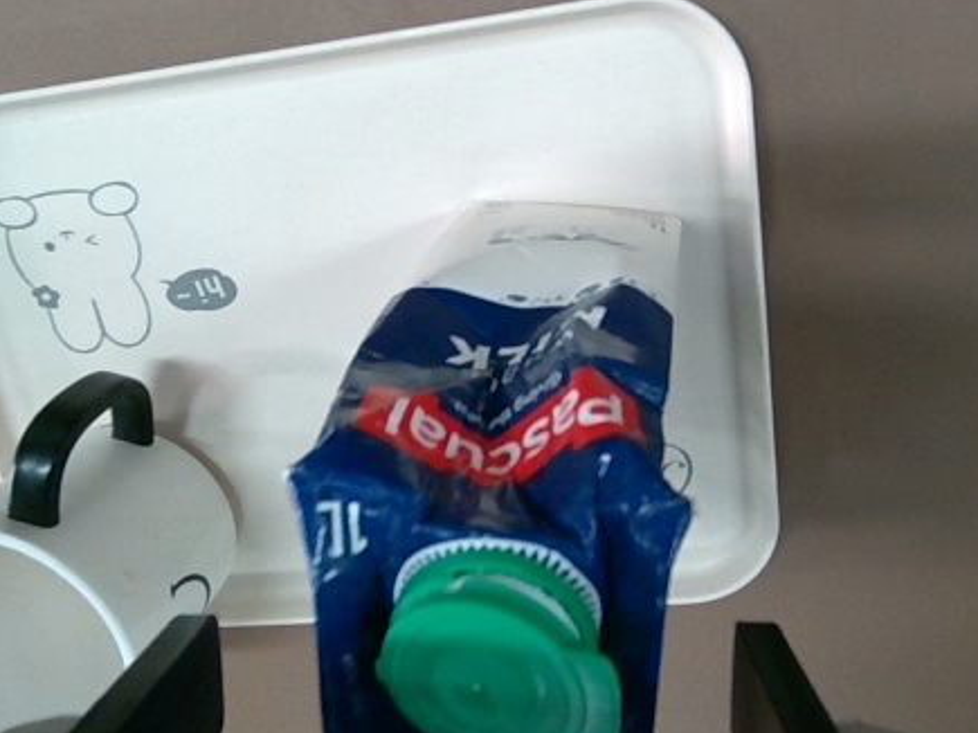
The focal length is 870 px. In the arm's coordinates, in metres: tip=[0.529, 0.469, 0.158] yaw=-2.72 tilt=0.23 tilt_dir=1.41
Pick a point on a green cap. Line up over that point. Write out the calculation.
Green cap: at (495, 668)
Spot straight below the gripper: (485, 643)
Offset right in the picture ~ 0.009 m
Offset up in the picture ~ 0.027 m (measured in the arm's xy plane; from this camera angle, the point appears below the landing spot)
Picture right, in the arm's axes = (cos(yaw), sin(yaw)) = (cos(-2.72), sin(-2.72)) = (-0.912, -0.409)
Picture up, in the arm's axes = (-sin(yaw), cos(yaw)) = (0.409, -0.912)
Move = offset right * picture right + offset up * picture up = 0.009 * (-0.912, -0.409) + 0.027 * (0.409, -0.912) = (0.003, -0.028) m
Target = tip + move = (0.529, 0.469) + (0.003, -0.028) = (0.532, 0.441) m
Distance to move = sqrt(0.003**2 + (-0.028)**2) = 0.028 m
Lined up already (within 0.02 m)? 0.028 >= 0.02, so no
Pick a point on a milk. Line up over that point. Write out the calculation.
Milk: at (495, 437)
Spot straight below the gripper: (485, 643)
Offset right in the picture ~ 0.003 m
Offset up in the picture ~ 0.043 m
Picture right, in the arm's axes = (cos(yaw), sin(yaw)) = (cos(-2.72), sin(-2.72)) = (-0.912, -0.409)
Picture up, in the arm's axes = (-sin(yaw), cos(yaw)) = (0.409, -0.912)
Move = offset right * picture right + offset up * picture up = 0.003 * (-0.912, -0.409) + 0.043 * (0.409, -0.912) = (0.015, -0.040) m
Target = tip + move = (0.529, 0.469) + (0.015, -0.040) = (0.544, 0.429) m
Distance to move = sqrt(0.015**2 + (-0.040)**2) = 0.043 m
Lined up already (within 0.02 m)? 0.043 >= 0.02, so no
